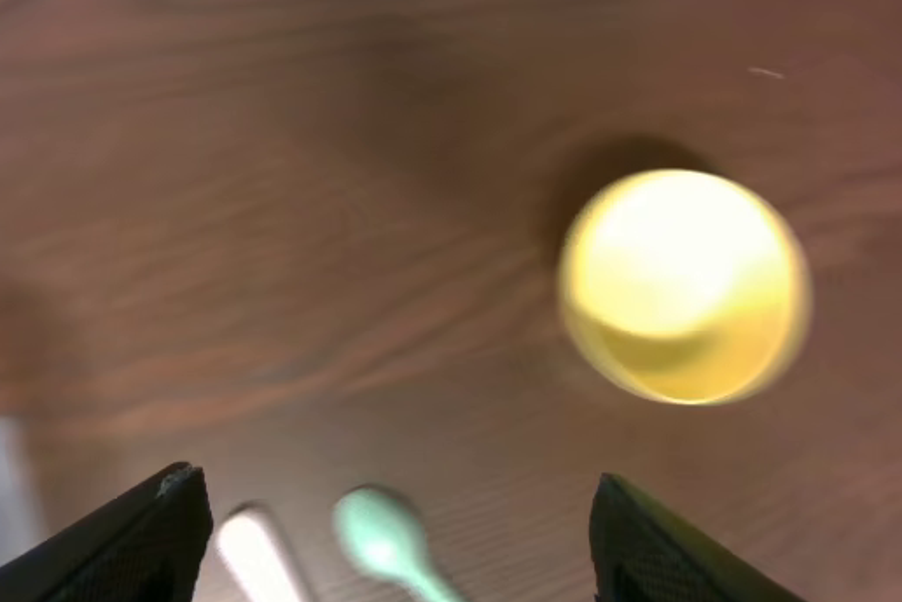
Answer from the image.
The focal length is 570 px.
Quick one: lateral offset from the jaws to the yellow bowl at pixel (686, 298) (mm)? Roughly is fine. Write numbers in words.
Answer:
One hundred sixty-nine millimetres to the right.
Move the end effector until it points at the green spoon at pixel (380, 529) — how far in each direction, sideways and vertical (mm)? Roughly is fine. Write numbers in words.
Answer:
Seven millimetres to the left and one hundred sixty-four millimetres down.
gripper pushed 300 millimetres where it points... still short of the yellow bowl at pixel (686, 298)? True or false?
Answer:
False.
